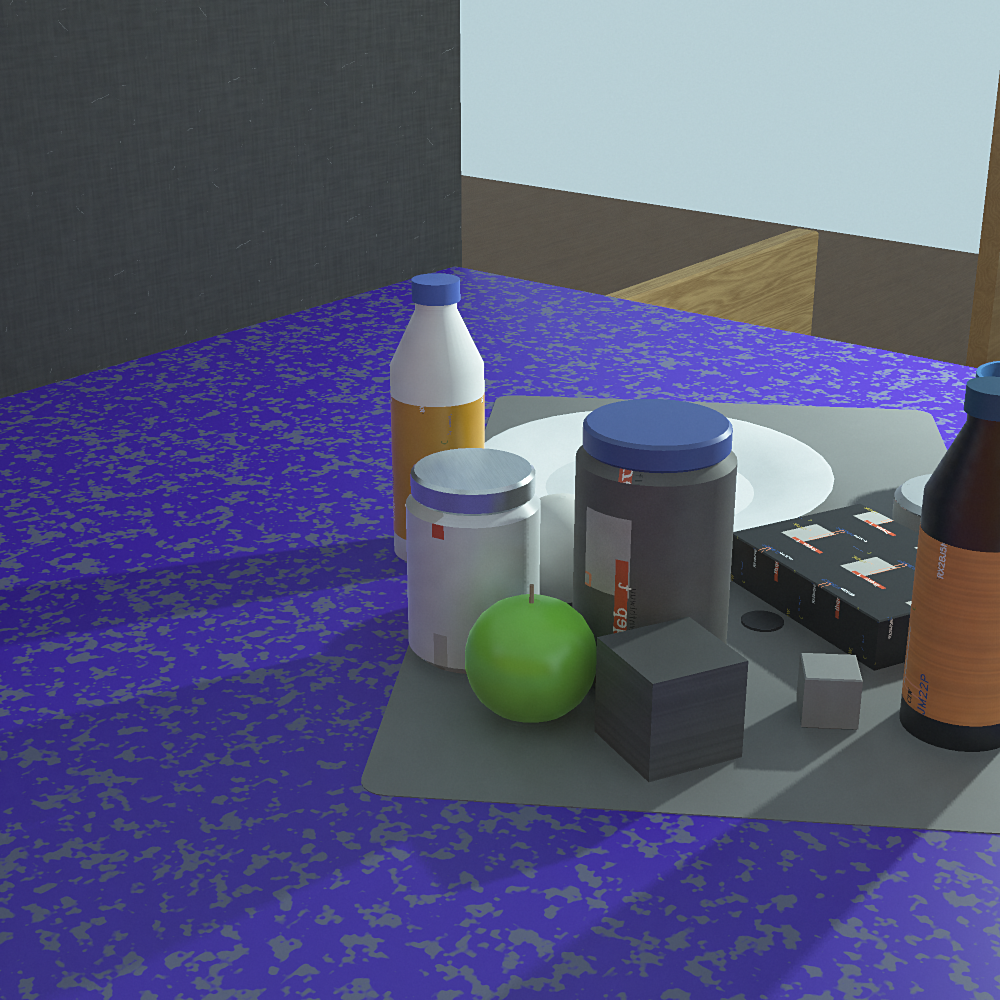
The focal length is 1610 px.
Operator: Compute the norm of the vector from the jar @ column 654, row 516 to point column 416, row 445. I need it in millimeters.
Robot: 230
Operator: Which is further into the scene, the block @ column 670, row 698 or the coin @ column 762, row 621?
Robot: coin
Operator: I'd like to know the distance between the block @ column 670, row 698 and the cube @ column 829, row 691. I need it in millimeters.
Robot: 102
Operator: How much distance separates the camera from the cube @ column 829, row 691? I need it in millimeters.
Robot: 831
